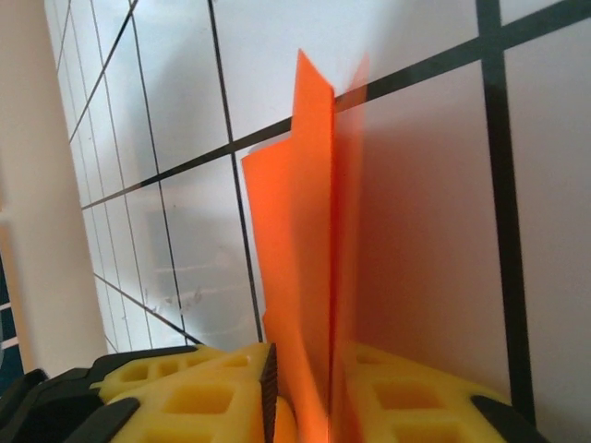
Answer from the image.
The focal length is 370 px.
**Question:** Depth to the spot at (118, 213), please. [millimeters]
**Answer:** 338 millimeters

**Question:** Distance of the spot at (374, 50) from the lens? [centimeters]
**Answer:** 8.3 centimeters

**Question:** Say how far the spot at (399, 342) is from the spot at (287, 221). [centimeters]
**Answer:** 4.7 centimeters

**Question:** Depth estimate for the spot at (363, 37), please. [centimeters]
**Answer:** 8.4 centimeters

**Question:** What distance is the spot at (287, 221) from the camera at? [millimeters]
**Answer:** 113 millimeters

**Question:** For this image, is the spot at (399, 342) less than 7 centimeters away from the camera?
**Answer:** no

